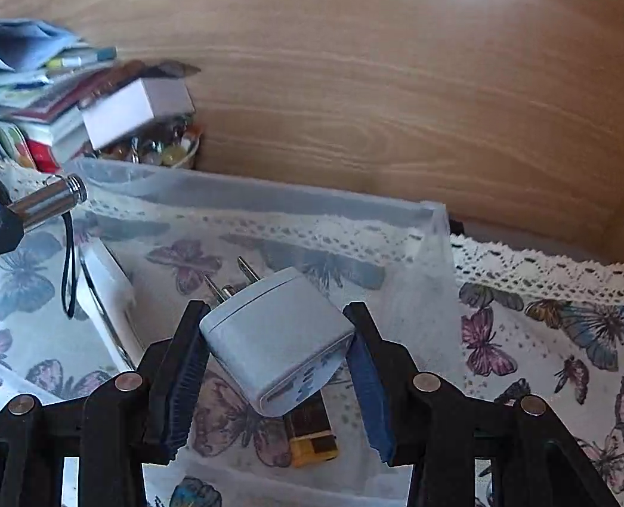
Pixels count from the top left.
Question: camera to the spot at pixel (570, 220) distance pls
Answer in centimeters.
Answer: 30.5 cm

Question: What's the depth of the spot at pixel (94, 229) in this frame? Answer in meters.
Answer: 0.267 m

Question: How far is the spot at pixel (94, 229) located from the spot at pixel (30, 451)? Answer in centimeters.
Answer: 25.8 cm

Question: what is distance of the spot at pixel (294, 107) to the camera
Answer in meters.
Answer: 0.299 m

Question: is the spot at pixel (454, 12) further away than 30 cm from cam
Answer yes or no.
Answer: no

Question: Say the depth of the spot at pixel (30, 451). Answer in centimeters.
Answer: 4.9 cm

